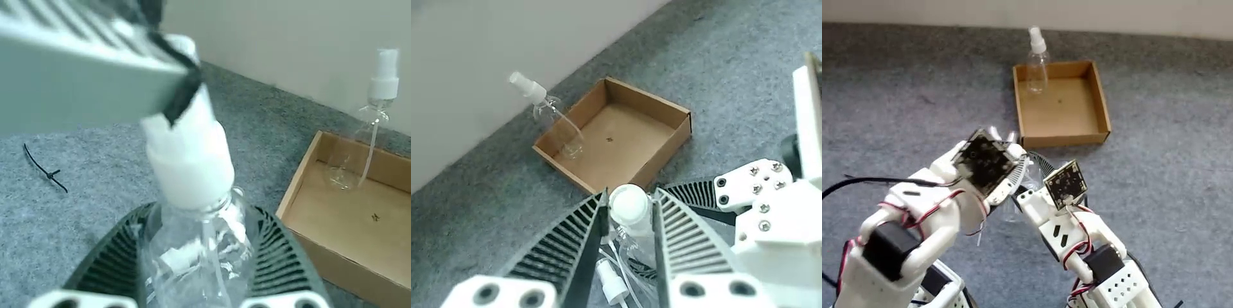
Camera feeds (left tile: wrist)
<question>distance camera the surface at (286, 270)</question>
<answer>8.4 cm.</answer>
<question>Tell me how far into the scene the surface at (198, 180) sits, measured from the camera.</question>
<answer>8.1 cm.</answer>
<question>Answer this for the image: the surface at (266, 76) closer to the camera than the surface at (274, 164)?</question>
<answer>No.</answer>
<question>I need to know: is the surface at (306, 172) nearer the camera than the surface at (257, 100) is?</question>
<answer>Yes.</answer>
